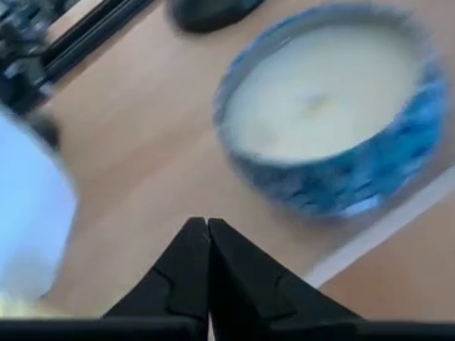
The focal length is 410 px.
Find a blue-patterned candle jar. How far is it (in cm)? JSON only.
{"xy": [330, 102], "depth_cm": 11.0}
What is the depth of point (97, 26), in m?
0.606
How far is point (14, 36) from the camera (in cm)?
65.1
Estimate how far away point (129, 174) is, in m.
0.187
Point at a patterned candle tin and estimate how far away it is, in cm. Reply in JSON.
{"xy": [332, 187], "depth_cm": 10.3}
